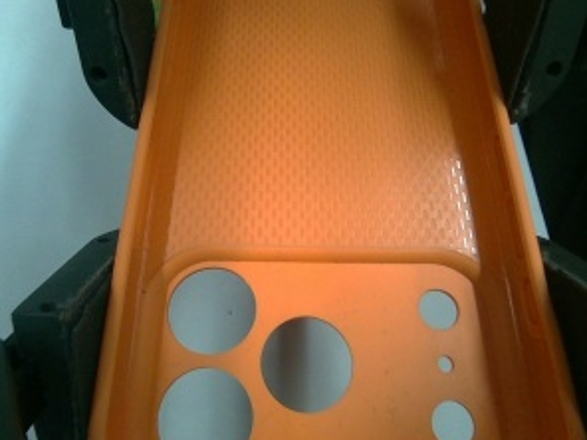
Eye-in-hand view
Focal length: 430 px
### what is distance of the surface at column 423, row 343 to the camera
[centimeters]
7.6

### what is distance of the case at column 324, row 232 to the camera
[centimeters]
8.4

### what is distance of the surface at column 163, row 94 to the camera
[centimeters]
9.1

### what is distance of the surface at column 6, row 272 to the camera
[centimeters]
15.8

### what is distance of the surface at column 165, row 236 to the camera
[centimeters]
8.1

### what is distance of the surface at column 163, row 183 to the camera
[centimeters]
8.5

